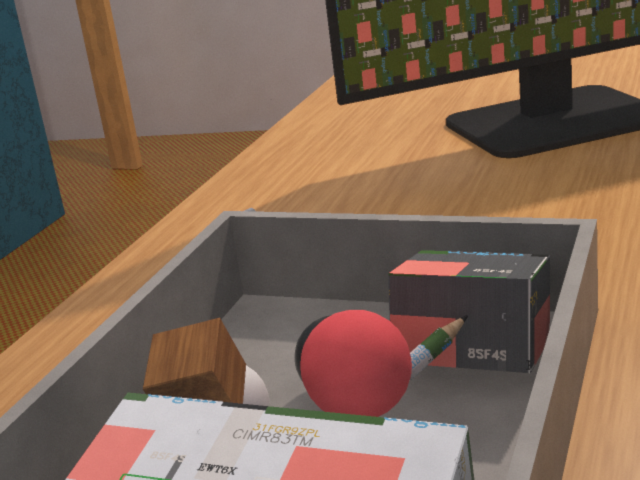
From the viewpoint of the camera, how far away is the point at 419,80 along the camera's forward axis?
1.101m

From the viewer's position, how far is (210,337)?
22.79 inches

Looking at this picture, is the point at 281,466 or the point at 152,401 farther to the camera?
the point at 152,401

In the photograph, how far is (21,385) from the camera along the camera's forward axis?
2.483 feet

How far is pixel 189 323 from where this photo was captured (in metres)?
0.759

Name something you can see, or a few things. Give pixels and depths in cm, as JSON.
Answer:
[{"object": "box", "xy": [481, 294], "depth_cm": 64.6}]

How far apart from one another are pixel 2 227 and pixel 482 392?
2.304m

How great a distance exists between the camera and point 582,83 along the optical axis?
51.52 inches

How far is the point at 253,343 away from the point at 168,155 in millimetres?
2737

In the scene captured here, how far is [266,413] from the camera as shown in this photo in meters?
0.532

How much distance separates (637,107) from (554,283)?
19.32 inches

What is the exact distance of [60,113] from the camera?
3730mm

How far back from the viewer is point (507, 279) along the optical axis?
63.8 cm

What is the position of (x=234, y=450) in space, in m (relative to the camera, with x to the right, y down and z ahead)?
(-0.044, 0.107, 0.511)

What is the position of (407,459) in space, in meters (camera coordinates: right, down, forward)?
(0.042, 0.106, 0.485)

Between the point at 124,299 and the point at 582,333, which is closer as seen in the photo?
the point at 582,333

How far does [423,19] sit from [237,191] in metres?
0.273

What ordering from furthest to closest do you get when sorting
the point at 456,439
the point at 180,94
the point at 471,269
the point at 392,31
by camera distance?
the point at 180,94 → the point at 392,31 → the point at 471,269 → the point at 456,439
